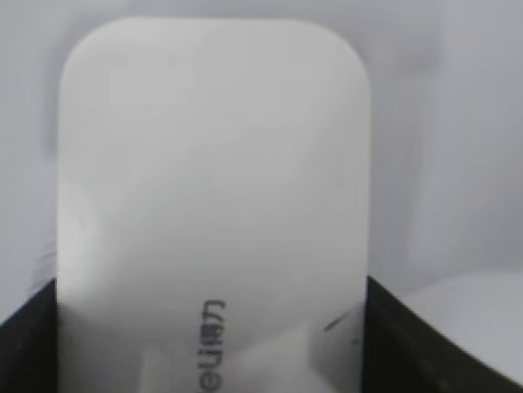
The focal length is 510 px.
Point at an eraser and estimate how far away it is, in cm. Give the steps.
Location: (211, 207)
Edge pixels: (57, 243), (366, 247)
Size in pixels = sqrt((366 - 57)^2 + (247 - 243)^2) = 309 px
Real size ≈ 6.0 cm
Depth = focal length * real size / size in pixels = 510 * 6.0 / 309 = 9.9 cm
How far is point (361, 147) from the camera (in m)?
0.101
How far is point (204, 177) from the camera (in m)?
0.100
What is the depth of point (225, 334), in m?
0.100
